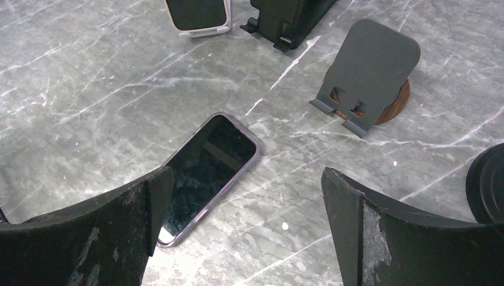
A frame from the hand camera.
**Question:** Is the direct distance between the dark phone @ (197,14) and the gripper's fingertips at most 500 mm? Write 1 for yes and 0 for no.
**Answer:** 1

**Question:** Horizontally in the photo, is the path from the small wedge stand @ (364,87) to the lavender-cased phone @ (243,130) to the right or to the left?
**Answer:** Left.

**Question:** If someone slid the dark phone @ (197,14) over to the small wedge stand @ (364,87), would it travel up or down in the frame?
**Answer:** Down.

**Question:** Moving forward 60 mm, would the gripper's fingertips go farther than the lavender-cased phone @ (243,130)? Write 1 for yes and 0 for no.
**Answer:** 0

